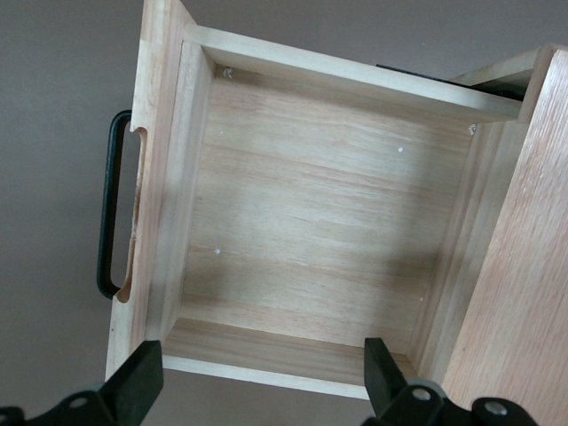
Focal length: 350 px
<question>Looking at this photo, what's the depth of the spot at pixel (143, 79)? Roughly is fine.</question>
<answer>23 cm</answer>
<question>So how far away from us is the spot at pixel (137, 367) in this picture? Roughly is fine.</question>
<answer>12 cm</answer>
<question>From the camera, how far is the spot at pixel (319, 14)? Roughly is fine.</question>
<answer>50 cm</answer>
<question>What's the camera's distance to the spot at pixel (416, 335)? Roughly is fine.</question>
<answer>38 cm</answer>
